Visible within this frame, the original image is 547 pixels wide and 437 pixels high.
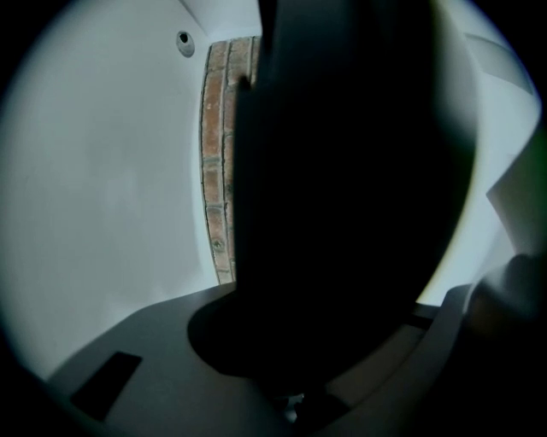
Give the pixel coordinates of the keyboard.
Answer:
(342,171)

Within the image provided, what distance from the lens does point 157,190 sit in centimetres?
21.0
